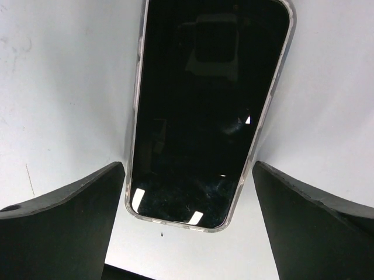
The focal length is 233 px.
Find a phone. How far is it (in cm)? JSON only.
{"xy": [203, 110], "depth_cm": 13.7}
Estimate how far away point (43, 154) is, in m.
0.17
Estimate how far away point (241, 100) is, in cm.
13.3
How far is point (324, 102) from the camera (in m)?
0.14
